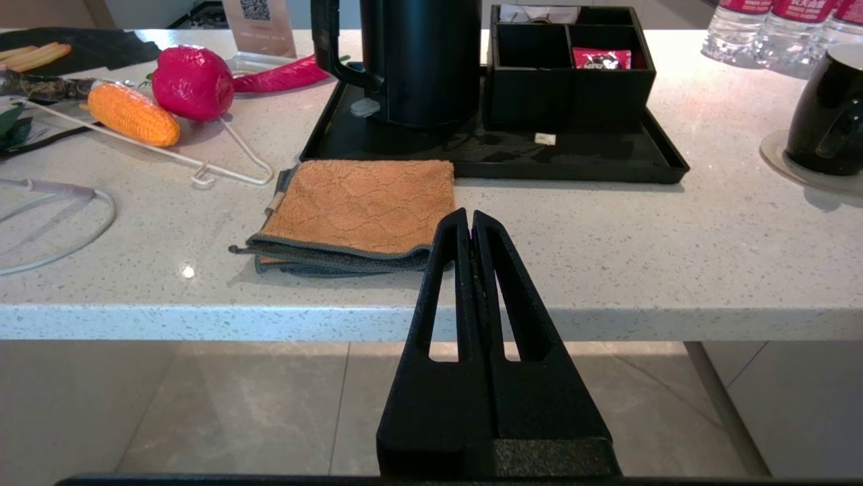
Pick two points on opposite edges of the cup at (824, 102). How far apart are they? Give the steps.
Physical span ~ 10.5 cm
Edge pixels: (824, 56), (824, 173)
Span in pixels = 173 - 56 = 117 px
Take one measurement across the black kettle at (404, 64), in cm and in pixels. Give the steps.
Physical span ~ 16.7 cm
Edge pixels: (317, 64), (479, 64)
Span in pixels = 479 - 317 = 162 px
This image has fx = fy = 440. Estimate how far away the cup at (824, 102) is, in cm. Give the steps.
Distance = focal length * physical span / span in pixels = 440 * 10.5 / 117 = 39.5 cm
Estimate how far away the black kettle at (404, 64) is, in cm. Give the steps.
Distance = focal length * physical span / span in pixels = 440 * 16.7 / 162 = 45.4 cm
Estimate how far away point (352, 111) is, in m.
0.469
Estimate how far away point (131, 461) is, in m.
1.080
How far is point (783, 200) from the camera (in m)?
0.395
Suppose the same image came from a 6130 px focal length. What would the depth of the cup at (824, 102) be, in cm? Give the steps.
Distance = focal length * physical span / span in pixels = 6130 * 10.5 / 117 = 550.1 cm
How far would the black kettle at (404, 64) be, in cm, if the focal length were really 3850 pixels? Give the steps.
Distance = focal length * physical span / span in pixels = 3850 * 16.7 / 162 = 396.9 cm
